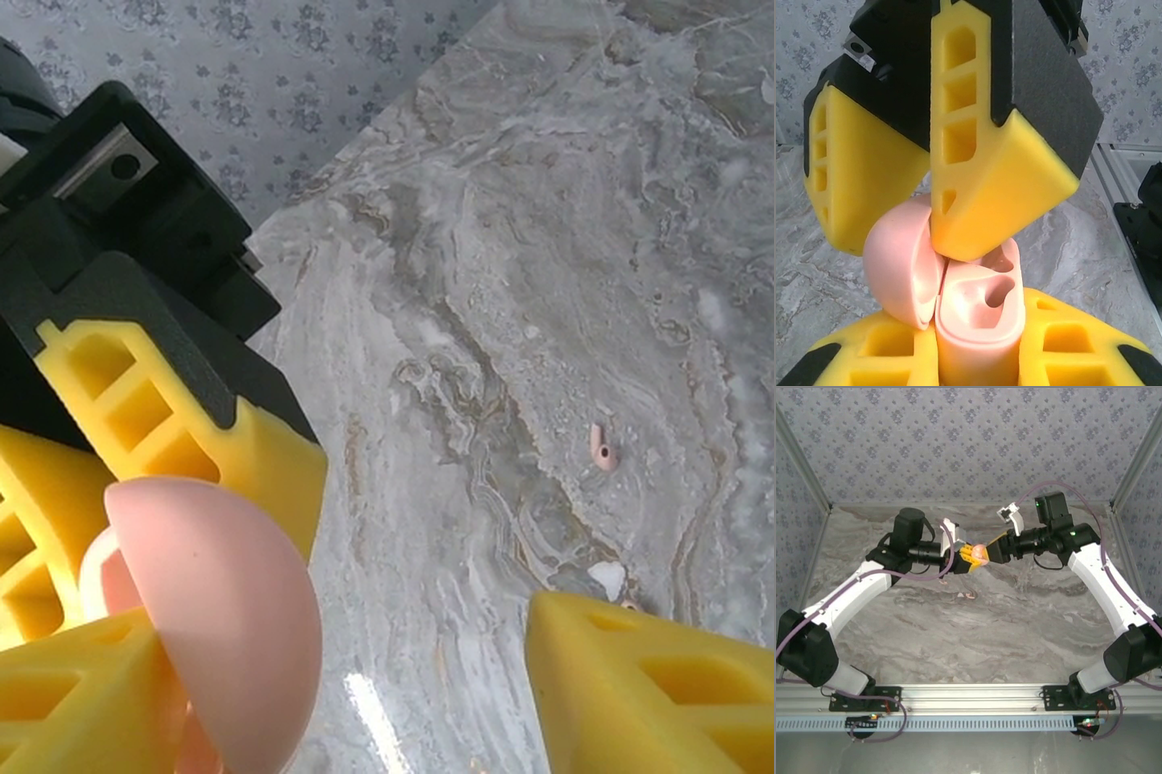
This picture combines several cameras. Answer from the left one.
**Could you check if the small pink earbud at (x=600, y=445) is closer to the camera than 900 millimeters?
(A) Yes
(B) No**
A

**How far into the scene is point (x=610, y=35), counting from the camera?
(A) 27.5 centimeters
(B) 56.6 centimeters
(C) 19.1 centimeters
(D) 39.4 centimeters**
B

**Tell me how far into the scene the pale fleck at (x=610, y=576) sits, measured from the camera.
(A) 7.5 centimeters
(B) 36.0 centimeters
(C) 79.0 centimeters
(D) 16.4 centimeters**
B

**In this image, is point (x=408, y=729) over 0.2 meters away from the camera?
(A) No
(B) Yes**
B

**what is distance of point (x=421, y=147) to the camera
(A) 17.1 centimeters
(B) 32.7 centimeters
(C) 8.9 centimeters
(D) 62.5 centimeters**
D

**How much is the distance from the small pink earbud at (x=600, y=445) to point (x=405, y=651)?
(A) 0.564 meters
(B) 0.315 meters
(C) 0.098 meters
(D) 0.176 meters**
D

